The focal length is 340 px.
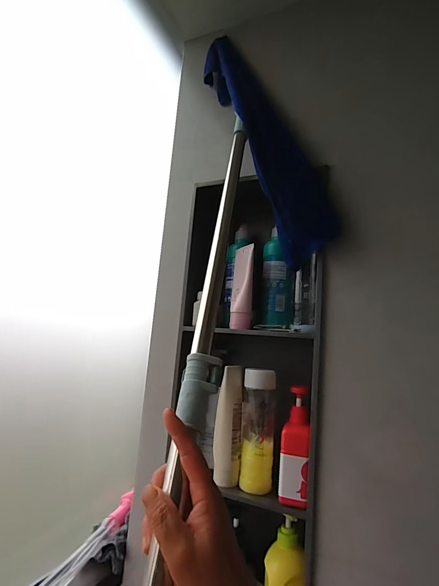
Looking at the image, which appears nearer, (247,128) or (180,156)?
(247,128)

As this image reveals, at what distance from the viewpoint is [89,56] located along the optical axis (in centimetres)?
84.1

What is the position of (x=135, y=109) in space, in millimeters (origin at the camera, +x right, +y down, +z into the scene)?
(-224, -492, 905)

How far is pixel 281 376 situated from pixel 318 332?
0.853 ft

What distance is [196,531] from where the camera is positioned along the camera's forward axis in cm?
25.6

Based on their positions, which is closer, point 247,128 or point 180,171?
point 247,128

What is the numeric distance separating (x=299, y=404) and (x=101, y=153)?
78.2cm

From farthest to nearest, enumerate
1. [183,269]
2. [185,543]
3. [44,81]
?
[44,81]
[183,269]
[185,543]

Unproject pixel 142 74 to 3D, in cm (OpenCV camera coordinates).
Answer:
(-20.4, -57.8, 89.4)

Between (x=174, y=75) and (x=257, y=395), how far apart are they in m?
0.840

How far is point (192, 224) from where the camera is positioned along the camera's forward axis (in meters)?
0.708

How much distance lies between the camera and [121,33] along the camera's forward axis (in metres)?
0.867

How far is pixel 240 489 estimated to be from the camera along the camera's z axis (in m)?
0.591

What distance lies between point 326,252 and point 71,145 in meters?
0.684

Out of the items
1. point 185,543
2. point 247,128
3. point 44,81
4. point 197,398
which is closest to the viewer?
point 185,543

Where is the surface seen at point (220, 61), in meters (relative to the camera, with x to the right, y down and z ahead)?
(0.001, -0.491, 0.716)

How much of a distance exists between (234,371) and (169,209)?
1.236ft

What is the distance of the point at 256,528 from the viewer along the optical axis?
60.5 centimetres

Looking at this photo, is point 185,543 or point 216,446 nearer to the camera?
point 185,543

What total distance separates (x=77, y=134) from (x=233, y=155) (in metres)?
0.504

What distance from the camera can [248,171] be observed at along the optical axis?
65.5 cm

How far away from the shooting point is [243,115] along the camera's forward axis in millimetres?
612

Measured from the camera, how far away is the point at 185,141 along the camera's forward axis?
76.1cm
